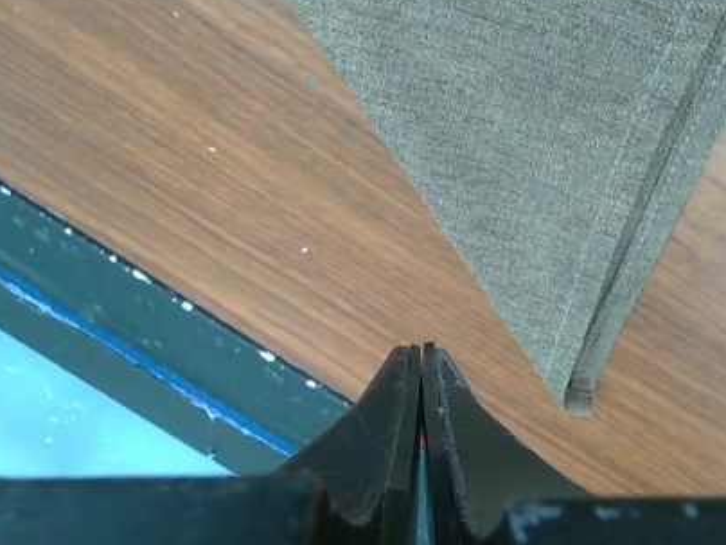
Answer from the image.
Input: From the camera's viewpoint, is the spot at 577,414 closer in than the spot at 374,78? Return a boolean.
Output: false
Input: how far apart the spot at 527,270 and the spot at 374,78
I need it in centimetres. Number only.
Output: 7.9
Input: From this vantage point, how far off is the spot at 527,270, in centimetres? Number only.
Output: 23.0
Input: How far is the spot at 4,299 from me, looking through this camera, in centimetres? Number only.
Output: 37.4
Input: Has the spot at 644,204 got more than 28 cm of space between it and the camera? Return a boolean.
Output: false
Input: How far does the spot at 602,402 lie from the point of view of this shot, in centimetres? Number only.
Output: 25.9
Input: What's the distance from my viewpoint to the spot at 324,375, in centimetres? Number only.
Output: 31.8
